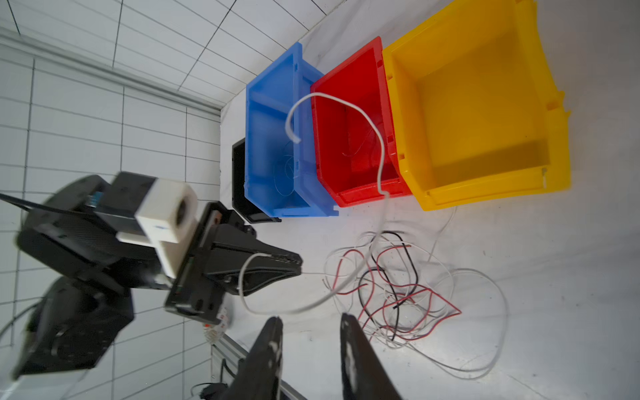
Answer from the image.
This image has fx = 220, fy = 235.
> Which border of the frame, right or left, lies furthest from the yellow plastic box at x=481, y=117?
left
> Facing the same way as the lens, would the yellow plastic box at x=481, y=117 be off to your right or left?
right
